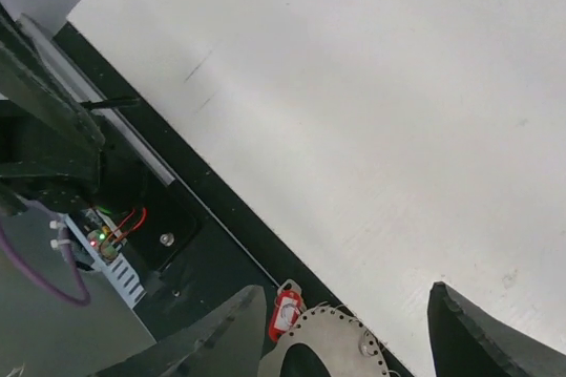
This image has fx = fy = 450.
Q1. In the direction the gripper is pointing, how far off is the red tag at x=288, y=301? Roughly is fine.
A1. Close to 6in.

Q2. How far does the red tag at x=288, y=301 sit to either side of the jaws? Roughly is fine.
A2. Looks like 2in to the left.

